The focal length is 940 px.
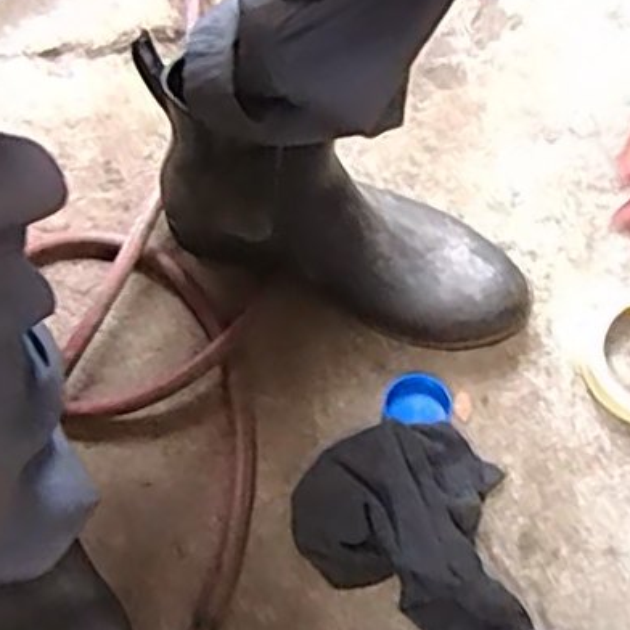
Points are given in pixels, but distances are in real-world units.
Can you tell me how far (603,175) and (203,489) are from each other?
14.91 inches

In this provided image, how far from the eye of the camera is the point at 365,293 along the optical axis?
61.9 centimetres

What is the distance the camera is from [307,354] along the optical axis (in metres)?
0.650

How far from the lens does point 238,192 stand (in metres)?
0.590

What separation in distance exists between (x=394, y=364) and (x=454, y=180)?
0.160 metres

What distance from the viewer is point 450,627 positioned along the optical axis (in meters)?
0.553

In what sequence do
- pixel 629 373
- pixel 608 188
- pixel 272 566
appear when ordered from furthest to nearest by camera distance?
pixel 608 188
pixel 629 373
pixel 272 566

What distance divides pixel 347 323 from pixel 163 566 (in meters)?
0.211

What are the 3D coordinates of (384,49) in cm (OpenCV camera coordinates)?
(3.5, -13.3, 48.7)

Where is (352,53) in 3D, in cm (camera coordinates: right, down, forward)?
(1.9, -13.1, 48.8)

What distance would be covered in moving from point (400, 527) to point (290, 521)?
75mm

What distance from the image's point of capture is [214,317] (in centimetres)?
65.8

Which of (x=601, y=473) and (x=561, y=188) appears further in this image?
(x=561, y=188)

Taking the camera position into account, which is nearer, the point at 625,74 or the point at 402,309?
the point at 402,309

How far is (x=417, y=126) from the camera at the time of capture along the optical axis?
2.440ft

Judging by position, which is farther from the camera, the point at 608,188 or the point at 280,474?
the point at 608,188

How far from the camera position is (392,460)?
585 mm

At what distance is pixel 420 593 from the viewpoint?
56.1 centimetres

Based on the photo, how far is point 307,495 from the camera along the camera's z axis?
585 millimetres

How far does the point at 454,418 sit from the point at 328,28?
10.78 inches

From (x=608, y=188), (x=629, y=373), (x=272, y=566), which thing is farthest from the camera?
(x=608, y=188)

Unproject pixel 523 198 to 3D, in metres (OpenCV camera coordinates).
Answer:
(0.153, -0.085, 0.711)

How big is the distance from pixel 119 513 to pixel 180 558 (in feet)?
0.163
